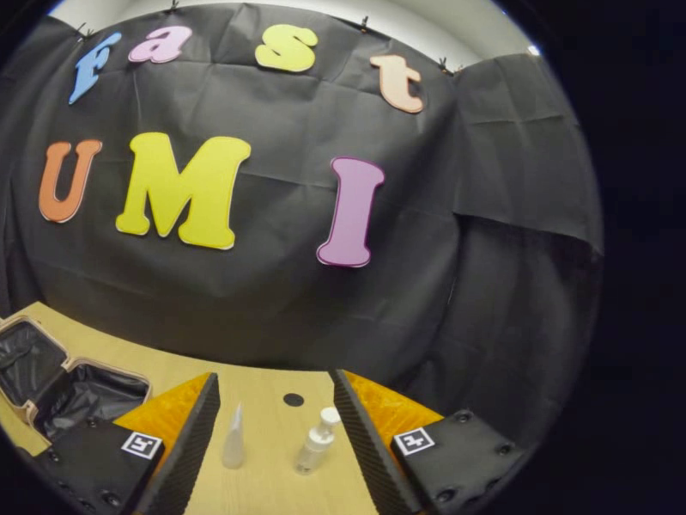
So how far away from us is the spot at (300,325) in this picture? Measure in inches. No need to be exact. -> The spot at (300,325) sits 29in from the camera.
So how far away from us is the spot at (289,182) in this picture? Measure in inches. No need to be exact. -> The spot at (289,182) sits 26in from the camera.
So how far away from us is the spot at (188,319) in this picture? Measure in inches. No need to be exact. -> The spot at (188,319) sits 24in from the camera.
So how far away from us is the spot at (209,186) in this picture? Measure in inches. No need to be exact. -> The spot at (209,186) sits 23in from the camera.
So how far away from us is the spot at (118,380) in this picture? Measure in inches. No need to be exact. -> The spot at (118,380) sits 14in from the camera.
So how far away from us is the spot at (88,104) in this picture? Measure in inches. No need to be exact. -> The spot at (88,104) sits 16in from the camera.
